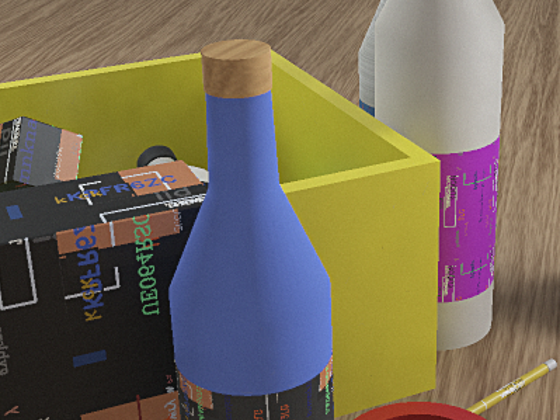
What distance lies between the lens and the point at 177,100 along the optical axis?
36.29 inches

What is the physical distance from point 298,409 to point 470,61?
30.3 centimetres

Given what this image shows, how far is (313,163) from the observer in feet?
2.806

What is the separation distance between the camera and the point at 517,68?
1.405 metres

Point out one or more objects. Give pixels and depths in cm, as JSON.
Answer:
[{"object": "pen", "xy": [512, 386], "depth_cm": 75.1}, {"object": "box", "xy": [55, 368], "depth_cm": 56.5}, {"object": "bottle", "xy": [448, 107], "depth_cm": 73.0}]

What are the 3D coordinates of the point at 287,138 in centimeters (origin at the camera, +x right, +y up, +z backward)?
(0.6, 5.8, -89.8)

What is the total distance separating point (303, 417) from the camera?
0.518 metres

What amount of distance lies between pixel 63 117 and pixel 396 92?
0.292m

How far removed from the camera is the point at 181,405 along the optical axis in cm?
53.4

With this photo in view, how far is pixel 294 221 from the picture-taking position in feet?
1.649

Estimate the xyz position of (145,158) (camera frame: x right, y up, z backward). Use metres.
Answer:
(-0.100, 0.038, -0.824)

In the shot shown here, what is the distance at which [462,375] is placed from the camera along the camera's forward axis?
77.8cm

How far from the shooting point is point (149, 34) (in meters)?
1.614
